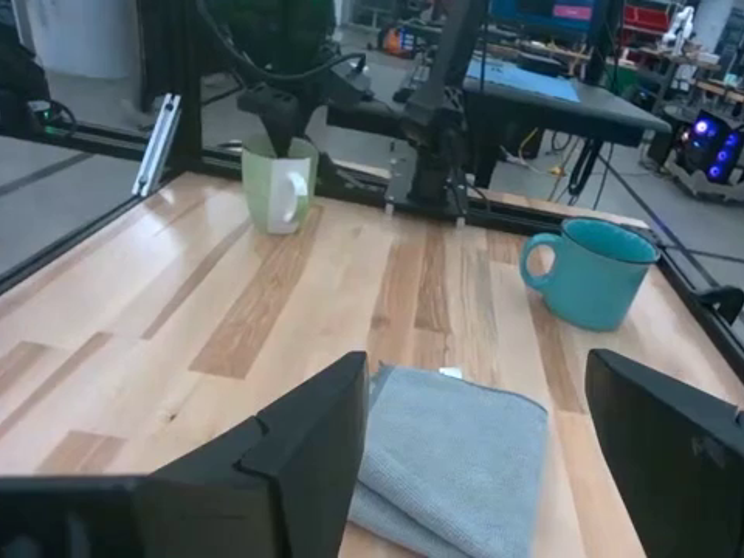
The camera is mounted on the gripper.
| end effector tip to the grey cloth at x=456, y=433 distance | 0.287 m |
